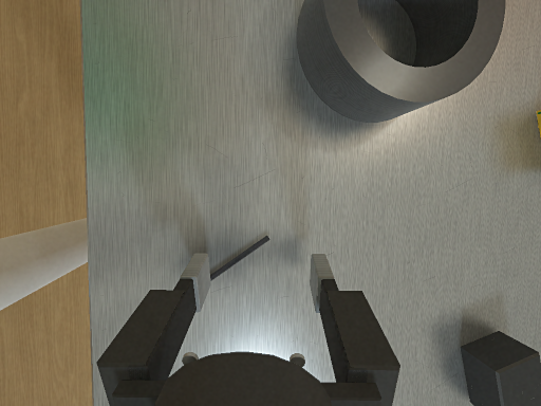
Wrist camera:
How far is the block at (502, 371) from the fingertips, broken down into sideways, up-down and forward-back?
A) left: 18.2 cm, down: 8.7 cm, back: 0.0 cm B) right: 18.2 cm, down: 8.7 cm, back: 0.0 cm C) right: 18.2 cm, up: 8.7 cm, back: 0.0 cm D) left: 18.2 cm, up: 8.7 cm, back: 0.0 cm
B) right: 18.2 cm, down: 8.7 cm, back: 0.0 cm

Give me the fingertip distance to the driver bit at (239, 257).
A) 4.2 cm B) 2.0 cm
B) 2.0 cm

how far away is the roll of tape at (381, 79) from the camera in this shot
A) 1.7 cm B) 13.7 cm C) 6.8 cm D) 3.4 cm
B) 13.7 cm

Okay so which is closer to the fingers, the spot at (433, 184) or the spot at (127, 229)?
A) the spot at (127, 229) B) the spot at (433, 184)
A) the spot at (127, 229)

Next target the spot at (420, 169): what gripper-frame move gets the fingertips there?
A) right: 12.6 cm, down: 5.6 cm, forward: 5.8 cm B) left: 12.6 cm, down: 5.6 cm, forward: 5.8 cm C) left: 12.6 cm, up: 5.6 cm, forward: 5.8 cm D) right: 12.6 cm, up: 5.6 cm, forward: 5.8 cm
D) right: 12.6 cm, up: 5.6 cm, forward: 5.8 cm

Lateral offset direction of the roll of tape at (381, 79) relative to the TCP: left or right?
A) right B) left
A) right

